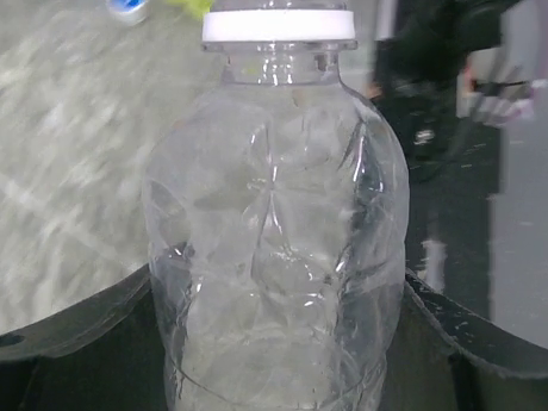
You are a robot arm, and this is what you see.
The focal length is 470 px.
(1) Checking: how far is point x=100, y=316 from my camera right now? No need to be exact. Reply in plain English.
Solution: Close to 0.09 m.
(2) Point x=220, y=50 vs point x=13, y=66, which is nearer the lens? Reply in plain English.
Solution: It's point x=220, y=50.
(3) Find out if point x=60, y=117 is farther than 0.2 m from the camera
(yes/no)
Solution: Yes.
(4) Hey, which is nearer the camera, point x=184, y=186 or point x=474, y=263? Reply in plain English.
Solution: I'd say point x=184, y=186.
